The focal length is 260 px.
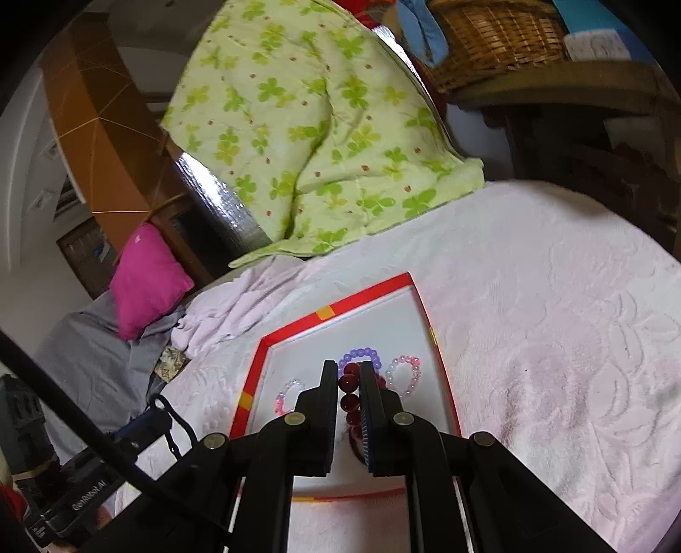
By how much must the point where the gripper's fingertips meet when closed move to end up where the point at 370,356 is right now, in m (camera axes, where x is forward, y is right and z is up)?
(0.168, 0.028, -0.029)

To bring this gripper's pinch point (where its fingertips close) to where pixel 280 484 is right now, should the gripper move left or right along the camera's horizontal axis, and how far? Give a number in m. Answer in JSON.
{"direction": "left", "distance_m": 0.017}

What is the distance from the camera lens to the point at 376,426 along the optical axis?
0.252ft

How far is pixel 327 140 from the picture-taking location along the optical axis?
0.745 meters

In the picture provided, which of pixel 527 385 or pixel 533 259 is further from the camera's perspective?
pixel 533 259

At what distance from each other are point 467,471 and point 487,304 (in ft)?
0.840

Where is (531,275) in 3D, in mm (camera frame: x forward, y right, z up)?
(266, 233, 31)

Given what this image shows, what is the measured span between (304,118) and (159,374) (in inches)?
35.78

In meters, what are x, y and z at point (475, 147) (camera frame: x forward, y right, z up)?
(0.743, 0.470, 0.551)

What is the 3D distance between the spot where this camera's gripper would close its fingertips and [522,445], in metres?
0.155

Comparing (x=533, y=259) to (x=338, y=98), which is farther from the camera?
(x=338, y=98)

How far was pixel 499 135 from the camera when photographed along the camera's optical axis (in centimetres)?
70.1

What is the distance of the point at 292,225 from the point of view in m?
0.911

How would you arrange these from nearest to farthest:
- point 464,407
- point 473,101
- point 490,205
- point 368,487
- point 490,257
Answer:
1. point 368,487
2. point 464,407
3. point 490,257
4. point 490,205
5. point 473,101

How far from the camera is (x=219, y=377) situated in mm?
455

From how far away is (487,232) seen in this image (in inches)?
14.87

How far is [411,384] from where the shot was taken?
0.245 metres

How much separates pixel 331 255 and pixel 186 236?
0.683 metres

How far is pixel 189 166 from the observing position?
0.857 m

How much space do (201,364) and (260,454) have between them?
62.4 cm

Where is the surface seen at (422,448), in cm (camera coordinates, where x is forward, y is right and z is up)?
(6.4, 2.2, -4.2)

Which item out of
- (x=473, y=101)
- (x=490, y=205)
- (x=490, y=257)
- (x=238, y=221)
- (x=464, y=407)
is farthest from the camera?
(x=238, y=221)

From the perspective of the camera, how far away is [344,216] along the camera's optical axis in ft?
2.339

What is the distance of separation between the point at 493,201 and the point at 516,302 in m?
0.296

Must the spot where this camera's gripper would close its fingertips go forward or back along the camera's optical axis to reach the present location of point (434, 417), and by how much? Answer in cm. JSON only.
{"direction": "forward", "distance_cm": 7.7}

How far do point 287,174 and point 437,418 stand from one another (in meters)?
0.809

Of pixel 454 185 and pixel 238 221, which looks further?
pixel 238 221
